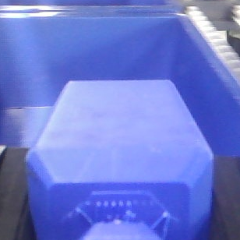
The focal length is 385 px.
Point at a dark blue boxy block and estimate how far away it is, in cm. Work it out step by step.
Position in the image: (121, 160)
Edge pixels: (29, 190), (211, 190)
Size in the image = 211 - 29 = 182 px
Physical size ~ 4.1 cm
Distance from the camera = focal length * physical size / size in the image = 385 * 4.1 / 182 = 8.7 cm
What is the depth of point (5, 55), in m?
0.588
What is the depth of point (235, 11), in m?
1.077
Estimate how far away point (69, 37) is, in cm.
58.4
